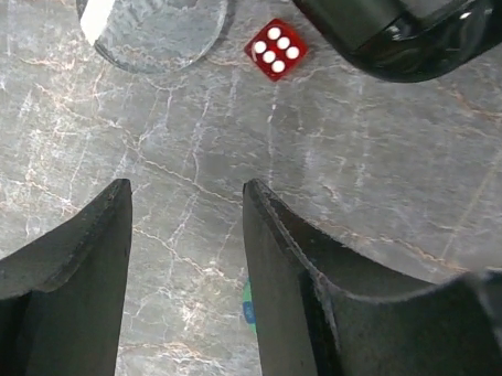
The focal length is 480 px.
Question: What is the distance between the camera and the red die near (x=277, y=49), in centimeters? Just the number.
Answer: 16.8

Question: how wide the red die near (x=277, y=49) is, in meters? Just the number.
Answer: 0.018

